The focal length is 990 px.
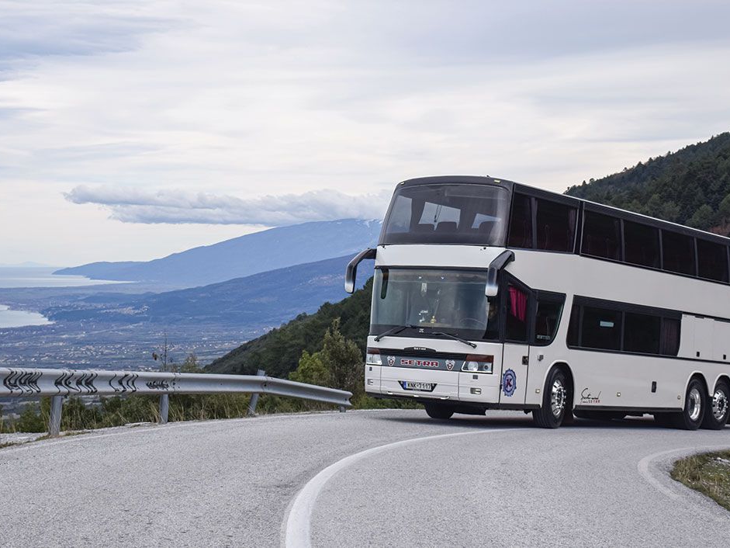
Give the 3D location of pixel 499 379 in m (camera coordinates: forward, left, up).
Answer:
(15.74, -2.13, -1.67)

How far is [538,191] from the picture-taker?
55.2 ft

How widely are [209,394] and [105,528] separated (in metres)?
11.3

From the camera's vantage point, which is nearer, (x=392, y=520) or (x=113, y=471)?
(x=392, y=520)

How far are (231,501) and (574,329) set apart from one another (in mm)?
10997

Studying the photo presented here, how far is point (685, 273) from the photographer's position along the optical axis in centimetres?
2002

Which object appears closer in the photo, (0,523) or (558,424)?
(0,523)

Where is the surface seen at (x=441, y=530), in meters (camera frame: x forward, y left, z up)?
(6.72, -0.51, -1.73)

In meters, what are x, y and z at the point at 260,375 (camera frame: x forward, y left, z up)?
(16.92, 1.79, -1.73)

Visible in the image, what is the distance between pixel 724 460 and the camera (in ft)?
47.9

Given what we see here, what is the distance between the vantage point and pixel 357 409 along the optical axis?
2331 centimetres

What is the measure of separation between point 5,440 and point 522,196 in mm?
8988

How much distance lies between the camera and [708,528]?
295 inches

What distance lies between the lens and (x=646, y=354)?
63.0ft

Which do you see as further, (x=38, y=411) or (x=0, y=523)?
(x=38, y=411)

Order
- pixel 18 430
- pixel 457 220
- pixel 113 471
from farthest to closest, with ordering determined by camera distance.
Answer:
pixel 457 220 → pixel 18 430 → pixel 113 471

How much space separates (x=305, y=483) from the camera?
28.2 ft

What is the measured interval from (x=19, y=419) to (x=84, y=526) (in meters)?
8.54

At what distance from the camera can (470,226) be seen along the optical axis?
636 inches

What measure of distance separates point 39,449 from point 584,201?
11065 mm

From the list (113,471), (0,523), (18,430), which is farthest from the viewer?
(18,430)

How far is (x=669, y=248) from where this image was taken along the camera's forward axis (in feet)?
64.3

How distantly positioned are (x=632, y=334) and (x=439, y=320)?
465 centimetres
